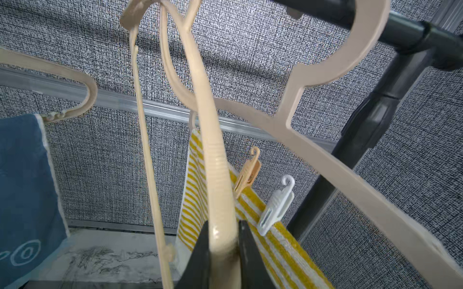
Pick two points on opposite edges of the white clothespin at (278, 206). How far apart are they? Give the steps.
Real size: about 2.1 cm
Edge pixels: (268, 201), (286, 211)
Size in the image = sqrt((286 - 268)^2 + (211 - 201)^2) = 21 px
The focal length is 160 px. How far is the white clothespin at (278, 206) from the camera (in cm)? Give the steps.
Distance = focal length * real size / size in the image = 160 * 2.1 / 21 = 16.0 cm
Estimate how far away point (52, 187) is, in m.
0.283
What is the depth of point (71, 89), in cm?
37.2
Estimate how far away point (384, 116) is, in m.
0.157
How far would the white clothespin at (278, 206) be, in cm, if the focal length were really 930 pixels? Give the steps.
Distance = focal length * real size / size in the image = 930 * 2.1 / 21 = 93.0 cm
